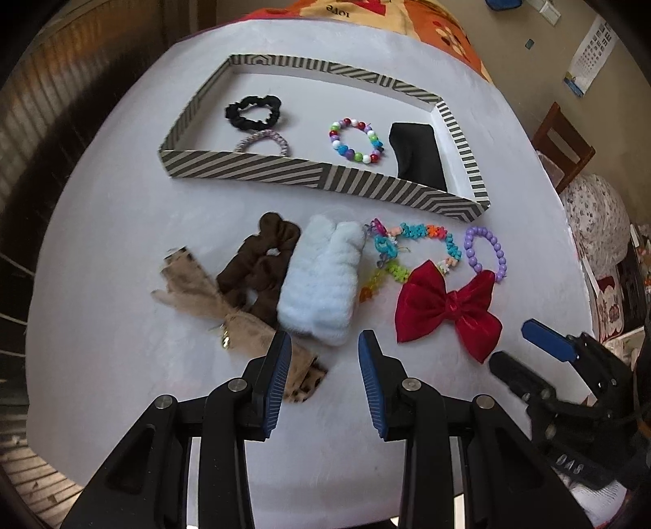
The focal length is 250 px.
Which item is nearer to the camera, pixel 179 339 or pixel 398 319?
pixel 179 339

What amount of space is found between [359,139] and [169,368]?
0.290 meters

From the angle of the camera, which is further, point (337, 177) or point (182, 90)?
point (182, 90)

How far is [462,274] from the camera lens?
8.84 inches

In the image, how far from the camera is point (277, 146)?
0.738 ft

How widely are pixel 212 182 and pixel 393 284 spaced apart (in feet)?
0.603

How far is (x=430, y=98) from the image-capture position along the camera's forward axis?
0.298 metres

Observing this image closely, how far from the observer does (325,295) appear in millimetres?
146

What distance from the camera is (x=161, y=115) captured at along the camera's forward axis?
0.710ft

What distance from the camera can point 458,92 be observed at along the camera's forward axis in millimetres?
358

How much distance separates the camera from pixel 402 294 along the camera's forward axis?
195 mm

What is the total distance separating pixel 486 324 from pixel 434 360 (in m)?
0.056

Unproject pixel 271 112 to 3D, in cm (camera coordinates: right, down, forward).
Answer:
(-5.8, -17.2, 22.5)

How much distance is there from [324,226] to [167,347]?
0.473ft

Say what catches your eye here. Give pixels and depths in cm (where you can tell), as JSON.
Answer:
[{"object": "wooden chair", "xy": [564, 138]}, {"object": "striped shallow box", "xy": [260, 170], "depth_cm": 19.2}, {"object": "thin pink hair tie", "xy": [265, 140]}, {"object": "pale blue fluffy scrunchie", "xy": [321, 280], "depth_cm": 14.9}, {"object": "black scrunchie", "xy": [253, 112], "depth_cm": 23.9}, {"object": "leopard-print bow", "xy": [228, 317], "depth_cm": 14.6}]

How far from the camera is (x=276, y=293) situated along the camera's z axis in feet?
0.539

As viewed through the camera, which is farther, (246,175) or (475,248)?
(475,248)

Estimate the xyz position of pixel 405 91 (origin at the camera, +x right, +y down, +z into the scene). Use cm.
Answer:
(12.3, -27.8, 29.6)
